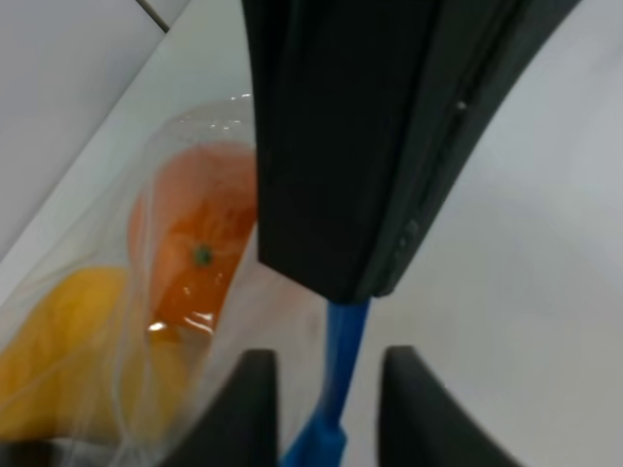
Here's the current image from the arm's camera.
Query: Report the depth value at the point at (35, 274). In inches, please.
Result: approximately 17.0 inches
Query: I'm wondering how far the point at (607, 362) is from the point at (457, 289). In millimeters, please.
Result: approximately 66 millimeters
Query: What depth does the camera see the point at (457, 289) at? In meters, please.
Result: approximately 0.283 meters
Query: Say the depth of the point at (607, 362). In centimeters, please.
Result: approximately 24.2 centimeters
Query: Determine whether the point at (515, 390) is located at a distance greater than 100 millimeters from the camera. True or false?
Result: true
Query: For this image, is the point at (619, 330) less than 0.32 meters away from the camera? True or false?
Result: true
